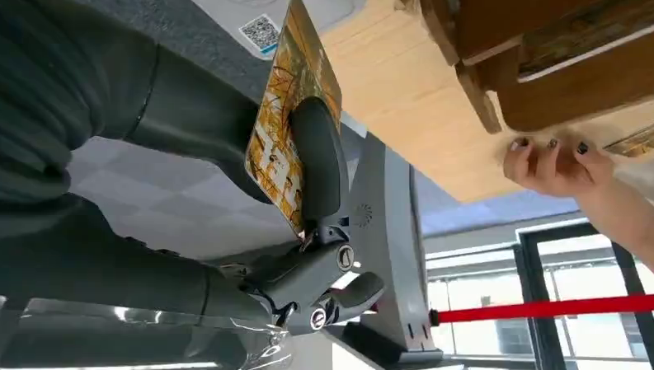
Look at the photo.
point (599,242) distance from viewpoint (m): 2.85
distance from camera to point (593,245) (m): 2.87
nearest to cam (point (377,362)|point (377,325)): point (377,362)
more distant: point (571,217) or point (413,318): point (571,217)
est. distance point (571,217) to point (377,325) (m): 2.55
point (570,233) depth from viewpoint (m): 2.93
